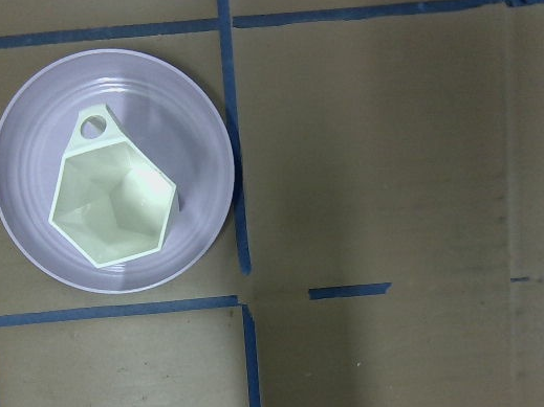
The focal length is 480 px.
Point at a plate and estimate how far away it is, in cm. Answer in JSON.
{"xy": [169, 117], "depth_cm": 41.4}
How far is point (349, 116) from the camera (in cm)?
42.0
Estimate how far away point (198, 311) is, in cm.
43.7
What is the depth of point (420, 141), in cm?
42.3
